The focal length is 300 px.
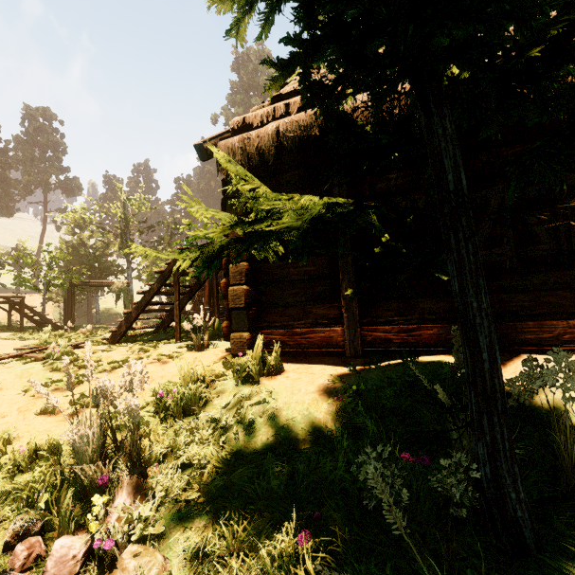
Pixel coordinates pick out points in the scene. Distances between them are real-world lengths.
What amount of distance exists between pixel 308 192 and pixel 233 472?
3.82 meters

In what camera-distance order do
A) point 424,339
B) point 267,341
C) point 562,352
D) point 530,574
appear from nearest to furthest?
point 530,574 → point 562,352 → point 424,339 → point 267,341

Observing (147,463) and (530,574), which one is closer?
(530,574)

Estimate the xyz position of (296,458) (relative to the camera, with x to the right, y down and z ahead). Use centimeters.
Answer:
(8, 145, 259)

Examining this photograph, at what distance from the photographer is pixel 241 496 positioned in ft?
7.68

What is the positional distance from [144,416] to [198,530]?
1970mm

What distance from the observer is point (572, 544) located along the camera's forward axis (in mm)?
1632

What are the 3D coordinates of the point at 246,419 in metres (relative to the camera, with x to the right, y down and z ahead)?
(-0.40, 1.30, 3.04)

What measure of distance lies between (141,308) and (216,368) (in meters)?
4.24

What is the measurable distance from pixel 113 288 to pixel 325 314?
22.6m

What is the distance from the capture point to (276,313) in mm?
4922

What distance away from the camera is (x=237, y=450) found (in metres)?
2.86

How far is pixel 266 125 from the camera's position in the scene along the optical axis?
4.83 metres

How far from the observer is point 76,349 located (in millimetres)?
7494

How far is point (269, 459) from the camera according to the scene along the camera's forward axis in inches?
105

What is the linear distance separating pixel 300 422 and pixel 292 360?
220 centimetres

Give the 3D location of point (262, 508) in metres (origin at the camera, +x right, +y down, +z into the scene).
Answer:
(-0.17, 1.57, 2.19)

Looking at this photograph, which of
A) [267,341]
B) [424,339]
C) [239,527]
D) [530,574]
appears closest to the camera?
[530,574]

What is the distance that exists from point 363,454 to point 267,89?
1.82 meters

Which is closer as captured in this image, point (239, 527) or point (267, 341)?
point (239, 527)

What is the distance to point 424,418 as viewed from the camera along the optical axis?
2780mm

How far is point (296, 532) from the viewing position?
6.28 ft

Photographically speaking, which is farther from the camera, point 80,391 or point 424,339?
point 80,391
